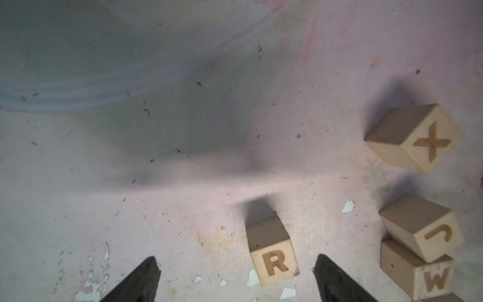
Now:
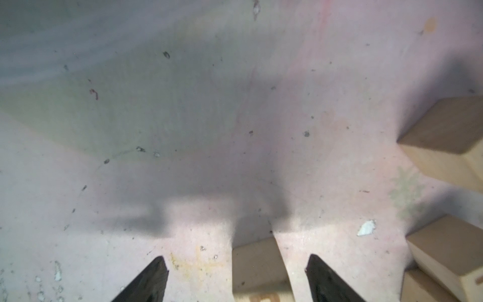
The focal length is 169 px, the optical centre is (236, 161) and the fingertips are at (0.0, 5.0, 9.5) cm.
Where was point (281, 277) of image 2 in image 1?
[285, 239]
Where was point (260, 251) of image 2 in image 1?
[268, 226]
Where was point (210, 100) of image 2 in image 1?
[229, 114]
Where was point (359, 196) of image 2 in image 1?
[340, 181]
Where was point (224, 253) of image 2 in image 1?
[239, 231]
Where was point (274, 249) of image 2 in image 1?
[278, 223]
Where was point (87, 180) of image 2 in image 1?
[136, 175]
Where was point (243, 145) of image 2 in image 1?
[253, 145]
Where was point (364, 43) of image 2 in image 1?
[335, 73]
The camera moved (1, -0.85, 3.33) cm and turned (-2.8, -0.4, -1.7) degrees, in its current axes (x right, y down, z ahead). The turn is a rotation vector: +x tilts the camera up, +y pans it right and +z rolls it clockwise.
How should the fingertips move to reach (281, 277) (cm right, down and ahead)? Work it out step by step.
In image 1: (285, 239)
Lens distortion: small
Corrected for the turn = (285, 239) rotated by (2.8, 0.4, 1.7) degrees = (283, 231)
Shift in y = 231 - 277 = -46 px
Pixels from centre = 231 - 161 = 70 px
Depth = (focal length * move down - pixels from centre * move ahead) / shift = (169 * (-0.85) - 70 * 3.33) / (-46) = (-143.65 - 233.1) / (-46) = -376.75 / (-46) = 8.2 cm
Right of the camera: about 2.2 cm
Down from the camera: about 5.2 cm
From the fingertips = (right, down, depth) - fingertips = (2.2, 5.2, 8.2) - (0.0, 5.0, 9.5) = (2.2, 0.2, -1.3) cm
If I closed now, would that point be between the fingertips? maybe
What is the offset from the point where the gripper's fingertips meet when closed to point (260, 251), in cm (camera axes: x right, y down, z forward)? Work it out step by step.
In image 1: (268, 226)
Lens distortion: small
Corrected for the turn = (268, 226) rotated by (2.8, 0.4, 1.7) degrees = (267, 218)
Shift in y = 218 - 251 = -33 px
Pixels from centre = 218 - 161 = 57 px
Depth = (focal length * move down - pixels from centre * move ahead) / shift = (169 * (-0.85) - 57 * 3.33) / (-33) = (-143.65 - 189.81) / (-33) = -333.46 / (-33) = 10.1 cm
Right of the camera: about 1.5 cm
Down from the camera: about 5.0 cm
From the fingertips = (right, down, depth) - fingertips = (1.5, 5.0, 10.1) - (0.0, 5.0, 9.5) = (1.5, 0.0, 0.6) cm
If I closed now, would that point be between the fingertips? maybe
